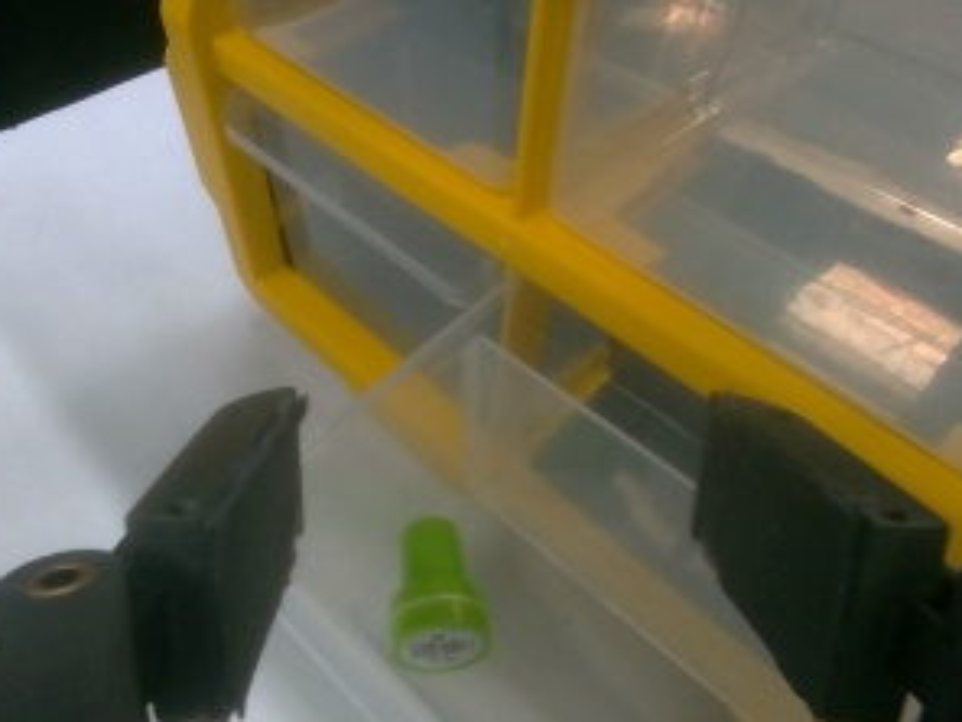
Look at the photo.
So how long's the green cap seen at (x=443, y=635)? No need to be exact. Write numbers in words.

Four centimetres

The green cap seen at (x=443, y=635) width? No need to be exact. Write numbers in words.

Two centimetres

